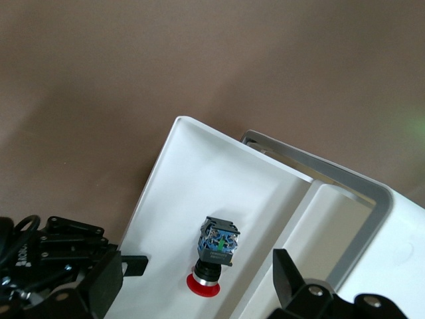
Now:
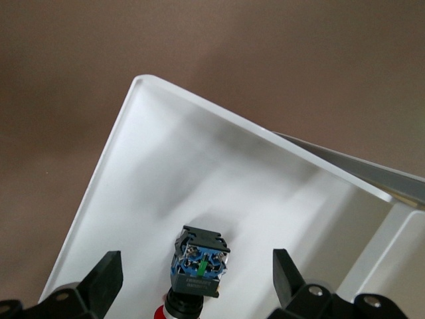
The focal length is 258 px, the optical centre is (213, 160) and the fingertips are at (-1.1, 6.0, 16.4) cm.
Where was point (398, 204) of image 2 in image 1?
[315, 181]
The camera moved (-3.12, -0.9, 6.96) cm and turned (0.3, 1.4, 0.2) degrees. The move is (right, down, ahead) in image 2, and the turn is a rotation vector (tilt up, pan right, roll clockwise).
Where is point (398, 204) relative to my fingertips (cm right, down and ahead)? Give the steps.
Match in image 1: (315, 181)
Lens distortion: small
With the camera's turn undone = (315, 181) rotated by (-0.3, -1.4, -0.2) degrees = (308, 182)
Disparity in x = 308 - 398 = -90 px
Pixels from centre = 308 - 213 = 95 px
Depth = (focal length * move right - pixels from centre * move ahead) / disparity = (258 * (-3.12) - 95 * 6.96) / (-90) = (-804.96 - 661.2) / (-90) = -1466.16 / (-90) = 16.3 cm
Right of the camera = (x - centre x) * depth / focal length = (398 - 213) * 16.3 / 258 = 11.7 cm
Down from the camera = (y - centre y) * depth / focal length = (204 - 160) * 16.3 / 258 = 2.8 cm
Offset = (right, down, depth) - fingertips = (11.7, 2.8, 16.3) - (-1.1, 6.0, 16.4) = (12.8, -3.2, -0.1) cm
If I closed now, would that point be between the fingertips? no
